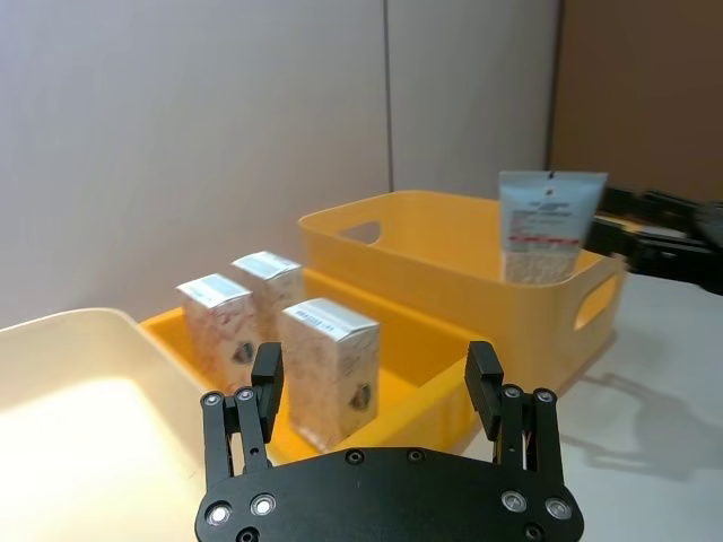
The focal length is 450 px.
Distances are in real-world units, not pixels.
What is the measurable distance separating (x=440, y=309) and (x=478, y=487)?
9.45 inches

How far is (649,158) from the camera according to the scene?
2.482 ft

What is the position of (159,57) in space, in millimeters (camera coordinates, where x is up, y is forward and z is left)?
(190, 387, 176)

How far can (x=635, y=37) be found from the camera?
2.353ft

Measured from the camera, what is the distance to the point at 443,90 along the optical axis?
0.646 m

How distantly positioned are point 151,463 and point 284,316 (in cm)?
14.4

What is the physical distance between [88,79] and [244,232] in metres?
0.196

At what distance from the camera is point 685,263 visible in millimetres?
227

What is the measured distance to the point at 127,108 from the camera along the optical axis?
379 millimetres

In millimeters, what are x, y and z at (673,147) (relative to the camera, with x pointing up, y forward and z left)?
(208, 725, -517)

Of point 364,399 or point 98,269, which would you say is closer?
point 364,399

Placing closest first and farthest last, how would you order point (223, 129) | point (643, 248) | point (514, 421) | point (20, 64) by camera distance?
point (514, 421), point (643, 248), point (20, 64), point (223, 129)

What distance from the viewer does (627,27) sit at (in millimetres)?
721

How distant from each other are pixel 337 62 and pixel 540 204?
0.995ft

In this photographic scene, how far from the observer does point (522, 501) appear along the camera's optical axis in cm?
11.3

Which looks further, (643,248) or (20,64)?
(20,64)

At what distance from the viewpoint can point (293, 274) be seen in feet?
1.258

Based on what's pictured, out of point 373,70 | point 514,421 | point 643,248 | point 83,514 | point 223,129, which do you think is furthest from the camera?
point 373,70

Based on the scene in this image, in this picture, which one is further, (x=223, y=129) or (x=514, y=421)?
(x=223, y=129)

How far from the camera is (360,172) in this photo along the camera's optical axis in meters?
0.581

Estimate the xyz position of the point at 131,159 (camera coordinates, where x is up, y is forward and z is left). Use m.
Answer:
(0.101, 0.392, 0.203)

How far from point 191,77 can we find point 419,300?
0.960 ft

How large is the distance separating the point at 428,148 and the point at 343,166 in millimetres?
165
